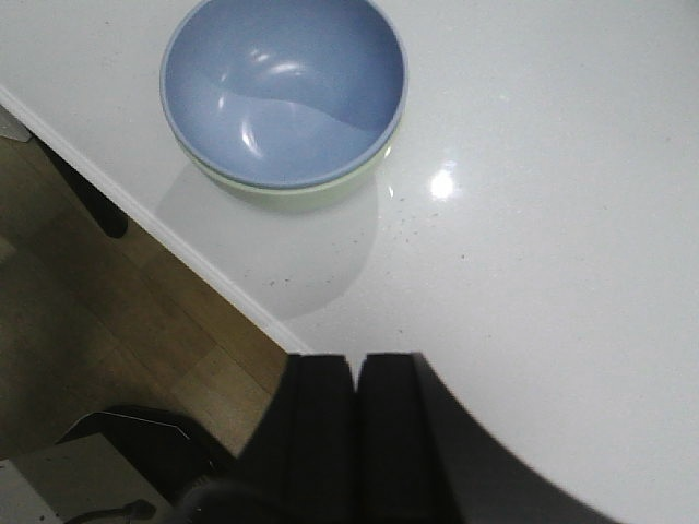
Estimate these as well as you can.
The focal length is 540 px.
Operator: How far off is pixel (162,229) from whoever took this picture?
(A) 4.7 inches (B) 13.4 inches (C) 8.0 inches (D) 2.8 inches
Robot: B
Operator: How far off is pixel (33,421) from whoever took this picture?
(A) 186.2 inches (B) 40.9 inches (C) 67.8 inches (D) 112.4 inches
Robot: B
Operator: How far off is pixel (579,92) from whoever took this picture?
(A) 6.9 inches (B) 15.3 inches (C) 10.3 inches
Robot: B
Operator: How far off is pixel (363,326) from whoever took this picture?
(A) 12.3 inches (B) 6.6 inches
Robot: A
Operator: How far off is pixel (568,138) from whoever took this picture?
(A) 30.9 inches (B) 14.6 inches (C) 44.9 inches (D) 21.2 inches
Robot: B
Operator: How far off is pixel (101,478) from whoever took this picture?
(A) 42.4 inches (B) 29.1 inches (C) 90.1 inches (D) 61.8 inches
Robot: B
